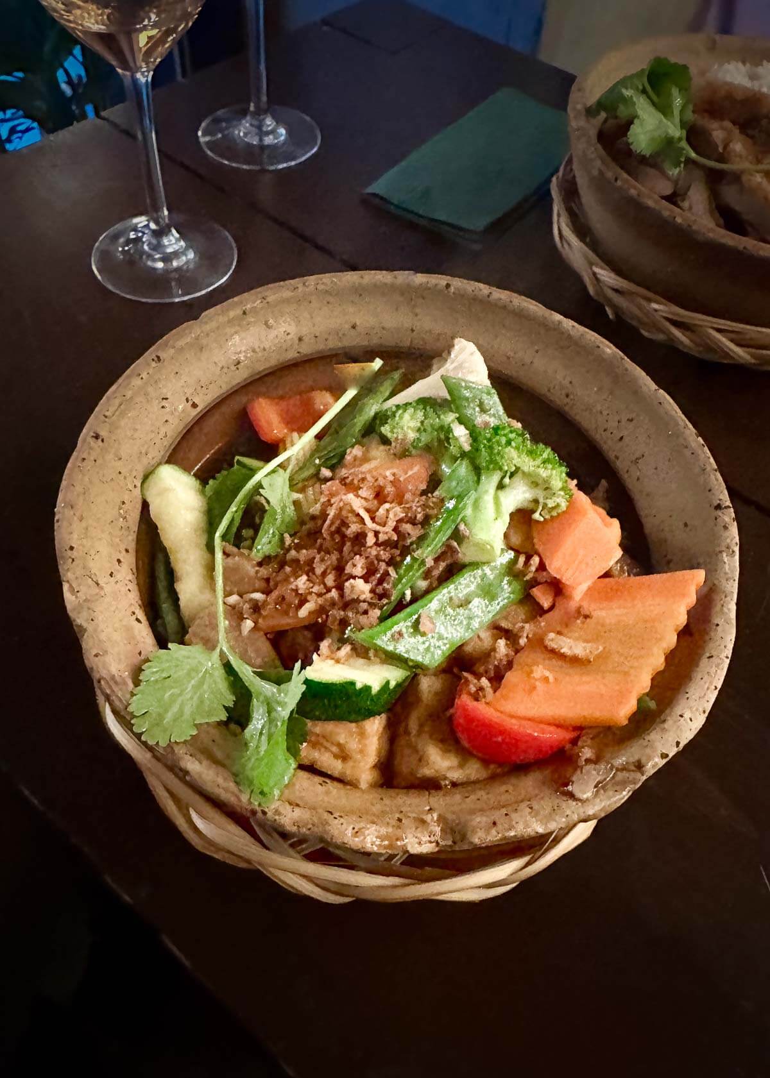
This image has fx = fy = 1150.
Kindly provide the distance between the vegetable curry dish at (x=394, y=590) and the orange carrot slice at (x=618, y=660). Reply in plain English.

Taking depth into account, the vegetable curry dish at (x=394, y=590) and the orange carrot slice at (x=618, y=660) are 2.8 inches apart.

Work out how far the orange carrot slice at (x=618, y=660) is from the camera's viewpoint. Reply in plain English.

In this image, the depth of the orange carrot slice at (x=618, y=660) is roughly 13.5 inches.

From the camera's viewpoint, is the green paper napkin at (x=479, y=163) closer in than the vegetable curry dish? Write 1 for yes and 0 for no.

0

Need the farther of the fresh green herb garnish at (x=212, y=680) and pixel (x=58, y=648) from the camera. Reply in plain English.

Measured from the camera, the farther of the fresh green herb garnish at (x=212, y=680) and pixel (x=58, y=648) is pixel (x=58, y=648).

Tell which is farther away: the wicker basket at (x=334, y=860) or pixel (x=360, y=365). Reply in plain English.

Of the wicker basket at (x=334, y=860) and pixel (x=360, y=365), the one with the larger depth is pixel (x=360, y=365).

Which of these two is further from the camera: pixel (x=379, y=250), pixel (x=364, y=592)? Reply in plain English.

For pixel (x=379, y=250) versus pixel (x=364, y=592), the deeper object is pixel (x=379, y=250).

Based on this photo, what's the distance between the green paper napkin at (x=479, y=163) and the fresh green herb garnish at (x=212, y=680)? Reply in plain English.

The real-world distance between the green paper napkin at (x=479, y=163) and the fresh green herb garnish at (x=212, y=680) is approximately 15.4 inches.

